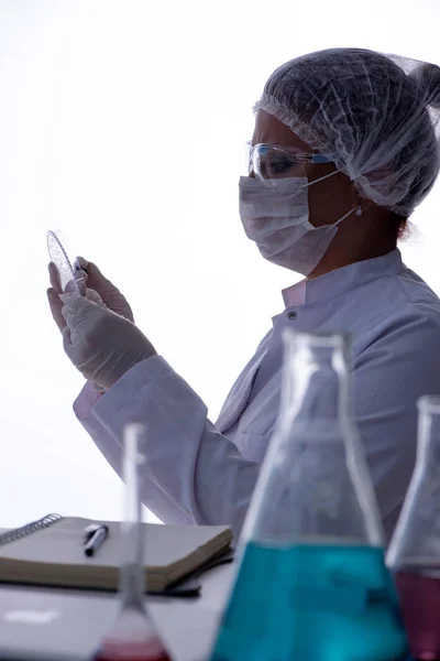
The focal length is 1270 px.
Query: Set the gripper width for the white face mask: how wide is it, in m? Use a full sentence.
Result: The real-world width of the white face mask is close to 0.14 m.
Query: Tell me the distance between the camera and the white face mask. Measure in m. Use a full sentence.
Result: The white face mask appears at a camera distance of 1.58 m.
